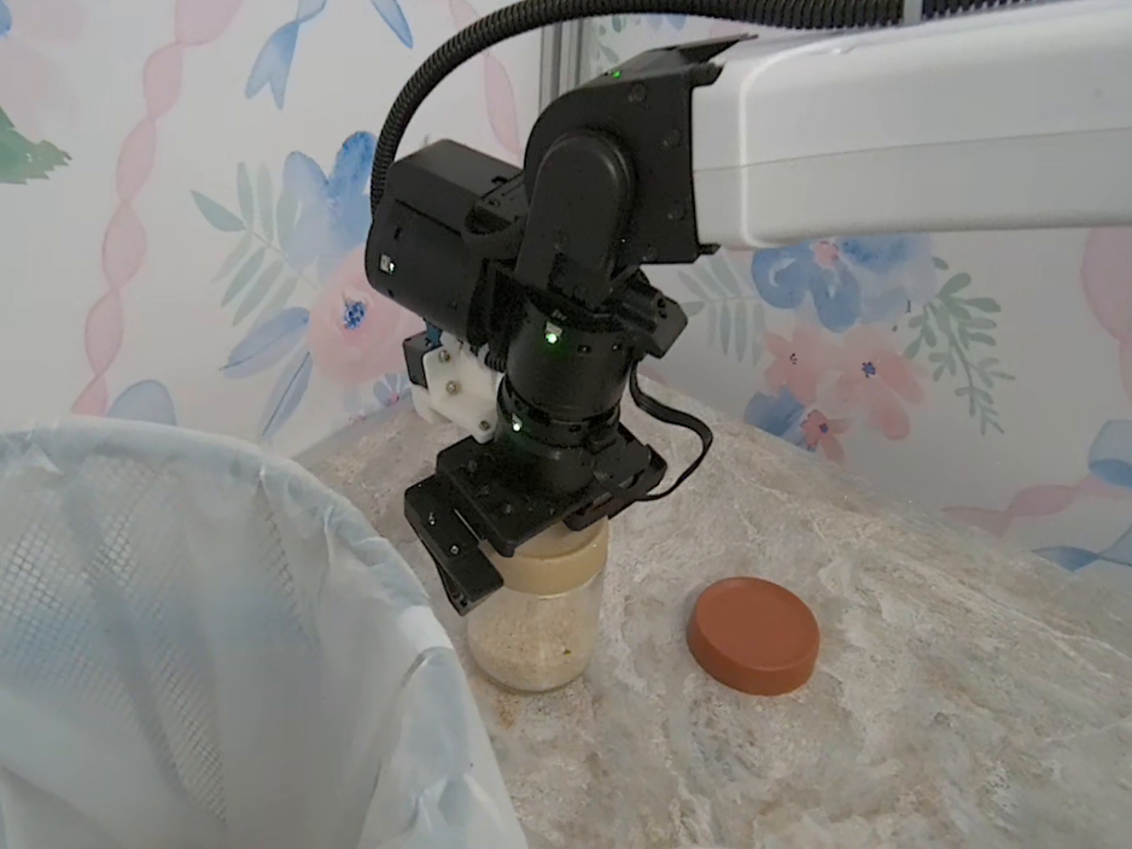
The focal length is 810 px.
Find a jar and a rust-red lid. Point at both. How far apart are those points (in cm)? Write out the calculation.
Jar: pixel (532, 632), depth: about 47.9 cm
Rust-red lid: pixel (750, 621), depth: about 52.4 cm
Offset in the image plane: about 14.4 cm
Depth offset = 52.4 - 47.9 = 4.5 cm
Total distance = sqrt(offset in the image plane^2 + depth offset^2) = sqrt(14.4^2 + 4.5^2) = 15.1 cm
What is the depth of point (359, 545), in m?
0.22
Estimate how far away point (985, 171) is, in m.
0.23
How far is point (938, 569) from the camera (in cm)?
58.3
